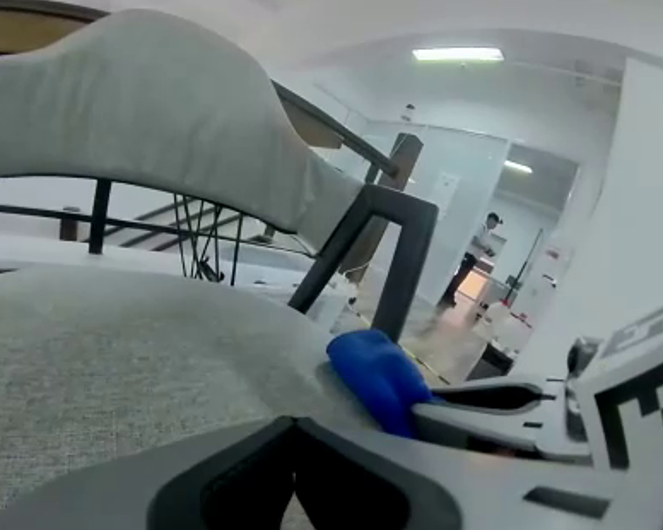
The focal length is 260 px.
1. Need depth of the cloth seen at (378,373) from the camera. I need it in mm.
195mm
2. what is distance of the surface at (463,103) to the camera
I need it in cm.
322.1cm
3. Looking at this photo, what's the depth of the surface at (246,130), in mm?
366mm
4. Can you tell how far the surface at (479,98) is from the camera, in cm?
305.5cm
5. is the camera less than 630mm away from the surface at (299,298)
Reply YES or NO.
YES
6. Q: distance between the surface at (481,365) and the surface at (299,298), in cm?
179.0cm
